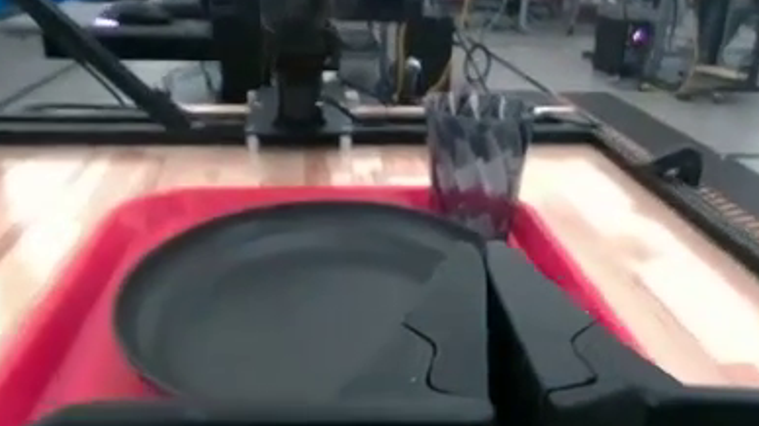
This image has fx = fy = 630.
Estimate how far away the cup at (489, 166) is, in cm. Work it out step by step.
Real span ≈ 7.4 cm
Edges: (431, 161), (523, 169)
Span in the image = sqrt((523 - 431)^2 + (169 - 161)^2) = 92 px
Distance from the camera = focal length * real span / span in the image = 630 * 7.4 / 92 = 50.7 cm
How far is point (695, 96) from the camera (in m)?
4.524
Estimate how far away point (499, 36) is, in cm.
519.4
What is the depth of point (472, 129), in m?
0.490
